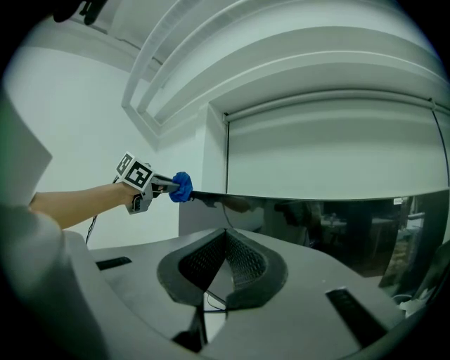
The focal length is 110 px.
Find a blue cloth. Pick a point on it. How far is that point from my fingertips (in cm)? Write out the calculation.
Where the fingertips would meet: pixel (219, 227), depth ≈ 10.7 cm
Blue cloth: pixel (181, 194), depth ≈ 34.9 cm
Ahead = object depth - fingertip depth = 34.9 - 10.7 = 24.2 cm
Right of the fingertips ≈ -14.4 cm
Down from the fingertips ≈ 0.4 cm
Straight-line distance = sqrt(ahead^2 + right^2 + down^2) = sqrt(24.2^2 + (-14.4)^2 + 0.4^2) = 28.2 cm
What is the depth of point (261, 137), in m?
0.626
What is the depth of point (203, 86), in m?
0.667
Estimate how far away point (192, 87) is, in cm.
68.7
